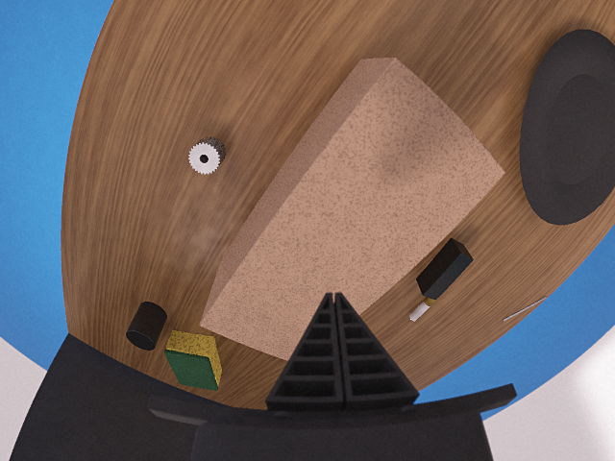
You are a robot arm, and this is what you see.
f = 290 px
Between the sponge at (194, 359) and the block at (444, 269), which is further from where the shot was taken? the sponge
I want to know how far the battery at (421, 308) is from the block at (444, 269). 7.4 centimetres
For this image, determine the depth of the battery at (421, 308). 30.4 centimetres
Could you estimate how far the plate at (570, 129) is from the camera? 18.6 centimetres
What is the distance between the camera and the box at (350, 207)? 14.5 centimetres
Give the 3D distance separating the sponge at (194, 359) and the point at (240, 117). 28.5 centimetres
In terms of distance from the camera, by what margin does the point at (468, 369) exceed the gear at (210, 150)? 180.4 centimetres
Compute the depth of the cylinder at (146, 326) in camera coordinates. 28.4 centimetres
